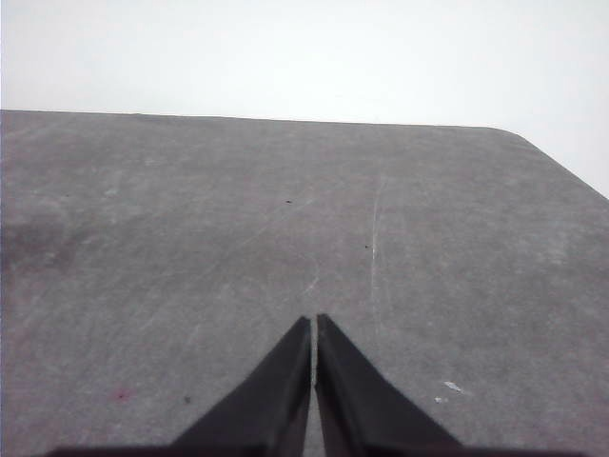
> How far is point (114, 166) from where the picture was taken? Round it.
0.51 meters
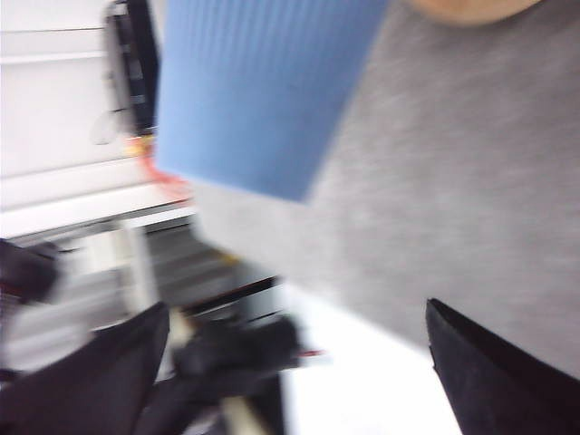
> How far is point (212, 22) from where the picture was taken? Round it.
0.12 meters
